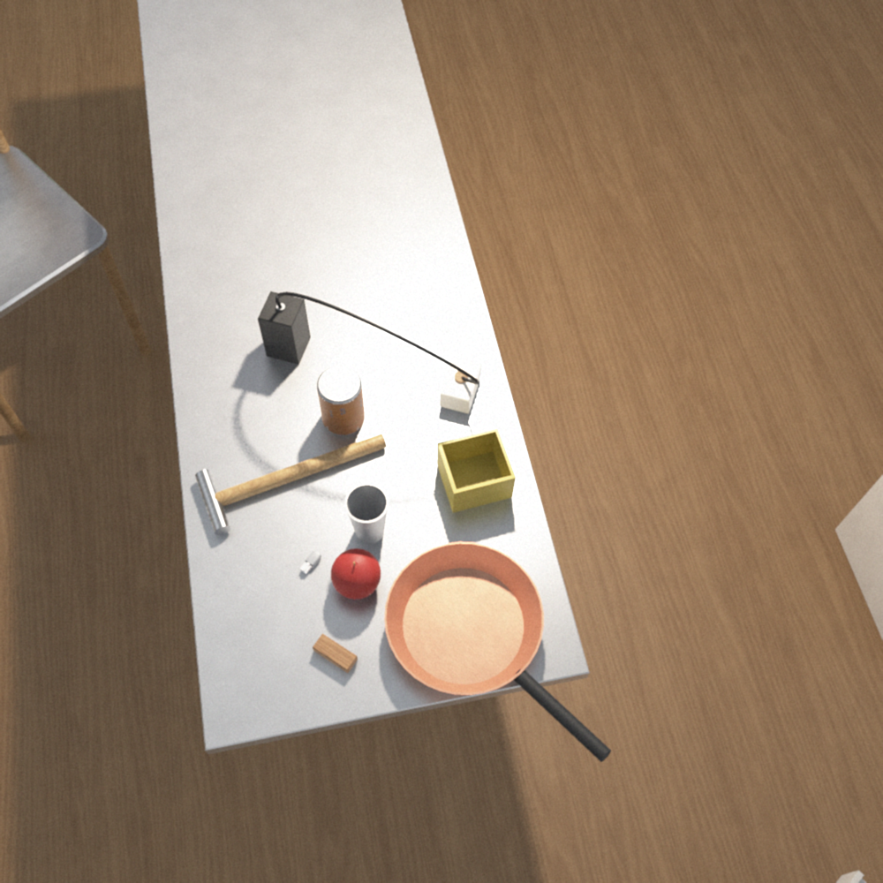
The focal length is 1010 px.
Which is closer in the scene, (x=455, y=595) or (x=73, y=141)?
(x=455, y=595)

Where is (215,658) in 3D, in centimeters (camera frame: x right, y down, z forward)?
(-34.2, 32.7, 152.3)

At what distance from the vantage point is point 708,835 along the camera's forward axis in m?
2.131

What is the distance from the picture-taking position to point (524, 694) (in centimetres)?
227.0

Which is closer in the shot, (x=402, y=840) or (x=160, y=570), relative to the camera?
(x=402, y=840)

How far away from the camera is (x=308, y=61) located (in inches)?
84.94

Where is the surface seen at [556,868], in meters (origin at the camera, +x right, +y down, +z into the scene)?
(0.239, 0.886, 2.095)

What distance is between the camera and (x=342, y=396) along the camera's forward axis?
1623 mm

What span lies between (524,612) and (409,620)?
0.586 ft

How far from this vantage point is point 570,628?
1.555 m

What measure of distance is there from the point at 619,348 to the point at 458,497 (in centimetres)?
126.5

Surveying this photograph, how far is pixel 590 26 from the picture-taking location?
3361mm

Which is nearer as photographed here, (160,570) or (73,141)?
(160,570)

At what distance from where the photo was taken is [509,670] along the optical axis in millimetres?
1502

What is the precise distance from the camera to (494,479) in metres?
1.674

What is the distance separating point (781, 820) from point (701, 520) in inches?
27.75

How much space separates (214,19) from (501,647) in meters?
1.533
